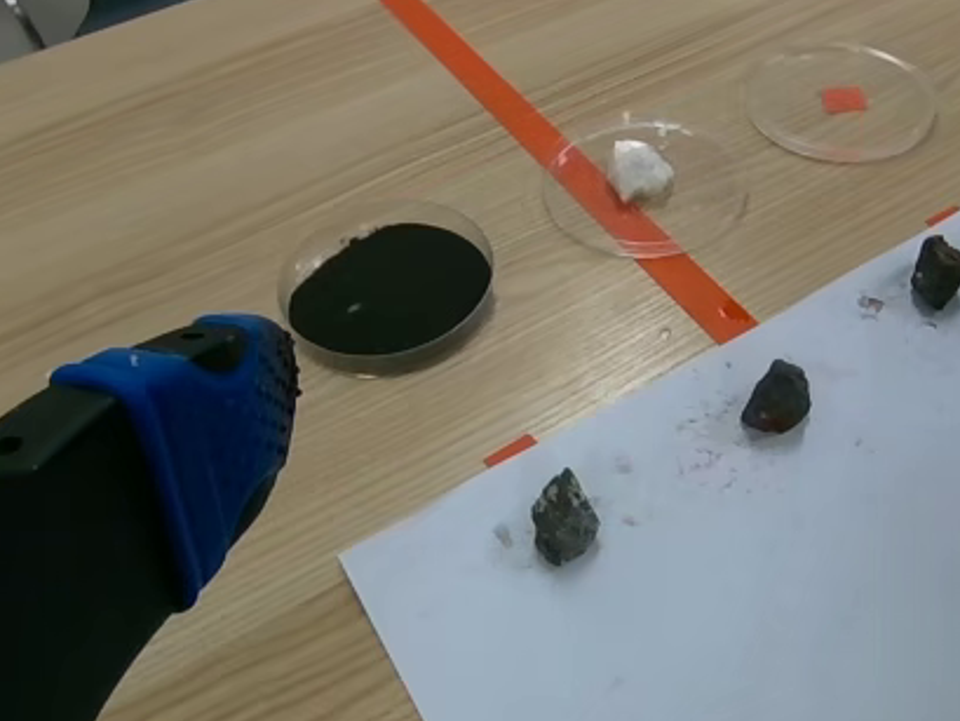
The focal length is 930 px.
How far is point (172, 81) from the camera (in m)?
0.493
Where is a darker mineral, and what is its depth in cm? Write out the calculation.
Location: (780, 400)
Edges: (766, 431), (797, 368)
Apparent size = √((797 - 766)² + (431 - 368)²) = 70 px
Actual size ≈ 2.5 cm
Distance = focal length × actual size / apparent size = 930 × 2.5 / 70 = 33.2 cm
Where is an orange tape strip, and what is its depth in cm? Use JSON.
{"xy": [681, 278], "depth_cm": 38.4}
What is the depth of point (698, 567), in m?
0.302
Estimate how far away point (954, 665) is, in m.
0.277
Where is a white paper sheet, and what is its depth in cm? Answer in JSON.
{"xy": [817, 682], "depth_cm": 27.6}
